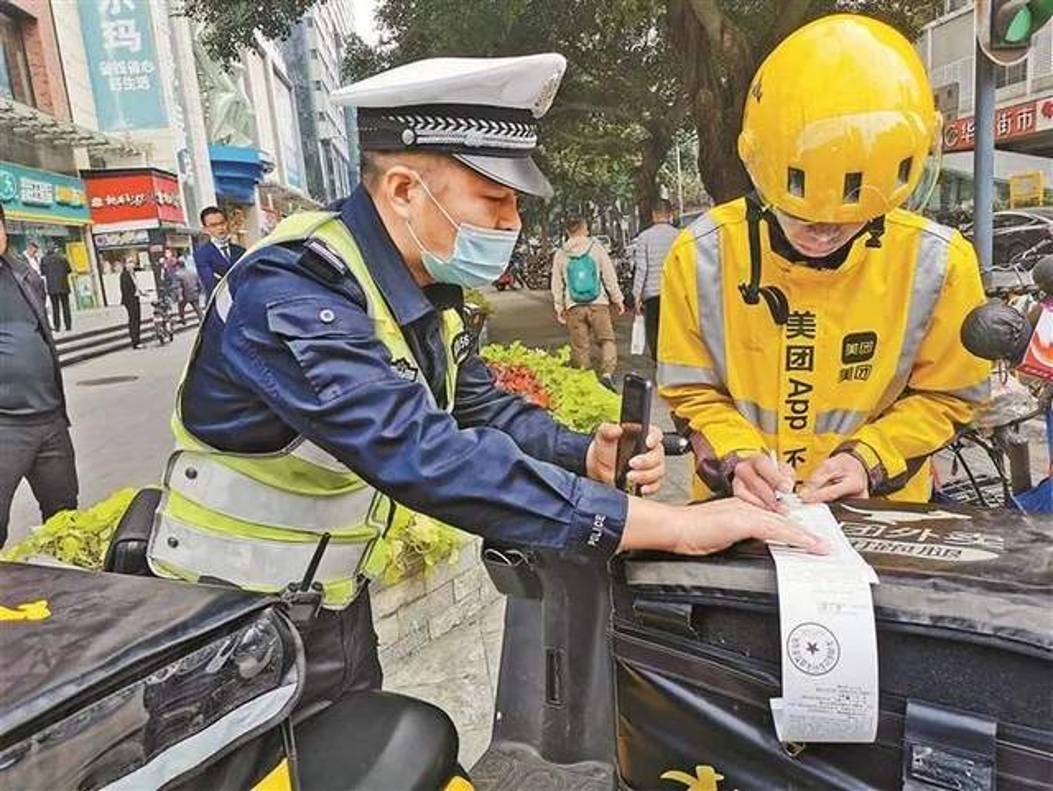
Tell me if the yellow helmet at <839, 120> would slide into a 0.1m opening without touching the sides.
nope

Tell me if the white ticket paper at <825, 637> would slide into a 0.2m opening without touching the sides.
yep

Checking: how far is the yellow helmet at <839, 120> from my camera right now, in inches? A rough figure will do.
approx. 58in

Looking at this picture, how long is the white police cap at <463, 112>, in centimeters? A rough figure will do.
approx. 25cm

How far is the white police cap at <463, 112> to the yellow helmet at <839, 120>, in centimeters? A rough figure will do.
approx. 46cm

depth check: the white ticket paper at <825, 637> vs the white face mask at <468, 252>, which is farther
the white face mask

